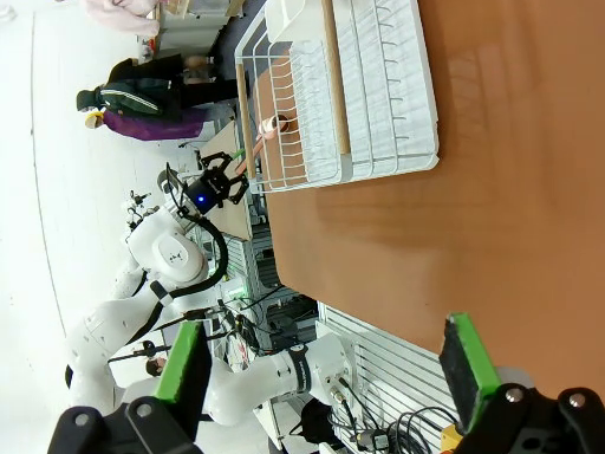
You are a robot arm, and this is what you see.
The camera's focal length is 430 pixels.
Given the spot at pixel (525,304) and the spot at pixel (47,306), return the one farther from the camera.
spot at pixel (47,306)

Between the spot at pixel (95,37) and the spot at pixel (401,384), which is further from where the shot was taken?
spot at pixel (95,37)

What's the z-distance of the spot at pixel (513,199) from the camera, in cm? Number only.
42.3

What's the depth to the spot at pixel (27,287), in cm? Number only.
297.2

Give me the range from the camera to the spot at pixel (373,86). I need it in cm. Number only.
63.8

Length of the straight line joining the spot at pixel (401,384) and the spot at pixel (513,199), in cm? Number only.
59.6

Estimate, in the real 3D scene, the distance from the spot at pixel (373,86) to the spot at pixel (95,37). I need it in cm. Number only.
350.0

